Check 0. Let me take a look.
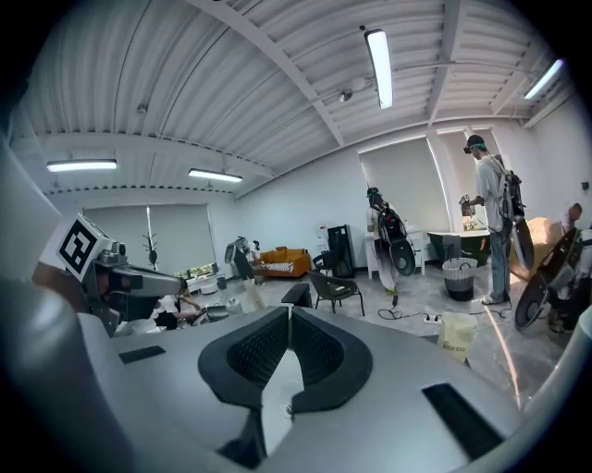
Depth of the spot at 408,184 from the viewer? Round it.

2.2 m

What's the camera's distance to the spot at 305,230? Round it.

3.3 m

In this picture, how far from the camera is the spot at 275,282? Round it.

3.2 m

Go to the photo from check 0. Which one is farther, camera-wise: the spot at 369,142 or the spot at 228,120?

The spot at 369,142

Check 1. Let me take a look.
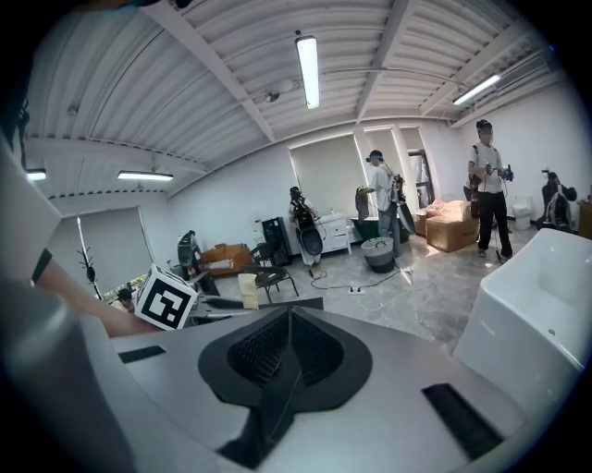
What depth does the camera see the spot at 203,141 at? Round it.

2.1 m

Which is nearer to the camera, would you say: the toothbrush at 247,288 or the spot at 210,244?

The toothbrush at 247,288

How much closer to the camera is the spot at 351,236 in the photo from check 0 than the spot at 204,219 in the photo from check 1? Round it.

0.6 m

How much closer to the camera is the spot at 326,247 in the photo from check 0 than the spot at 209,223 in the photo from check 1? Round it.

0.5 m

